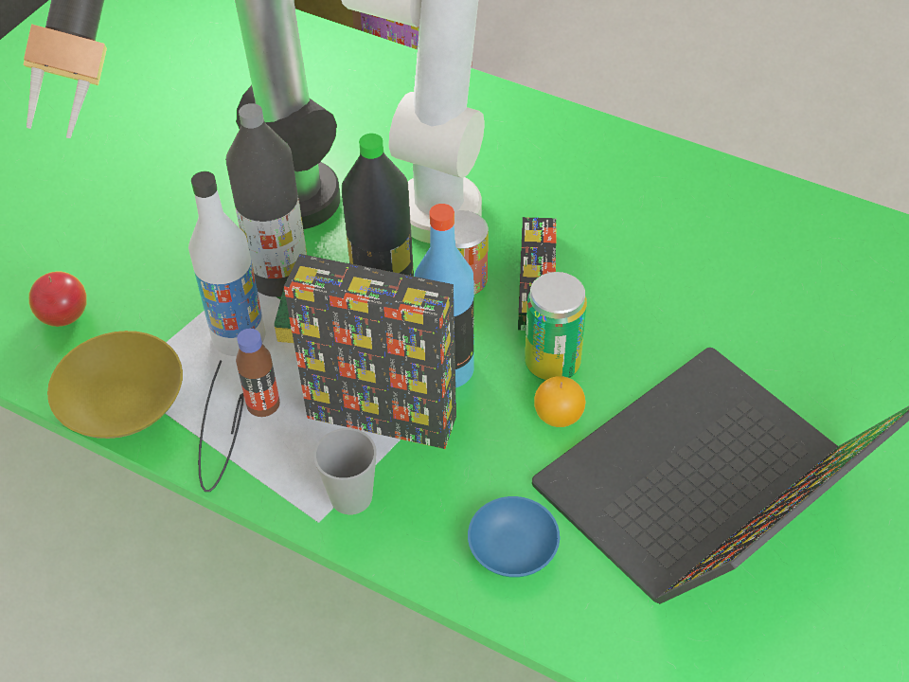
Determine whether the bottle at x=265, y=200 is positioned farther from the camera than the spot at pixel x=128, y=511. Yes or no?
no
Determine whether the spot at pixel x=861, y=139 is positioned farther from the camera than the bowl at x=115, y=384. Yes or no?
yes
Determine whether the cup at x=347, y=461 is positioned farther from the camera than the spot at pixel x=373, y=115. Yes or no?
no
